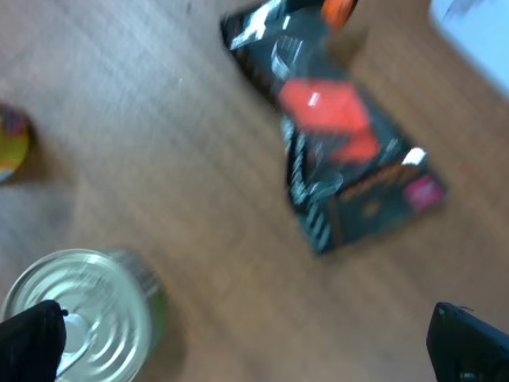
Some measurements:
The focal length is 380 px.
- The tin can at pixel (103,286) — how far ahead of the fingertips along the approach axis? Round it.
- 0.07m
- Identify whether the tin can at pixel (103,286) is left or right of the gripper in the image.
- left
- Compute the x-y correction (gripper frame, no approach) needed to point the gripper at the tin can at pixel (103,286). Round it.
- 0.07m to the left, 0.05m down
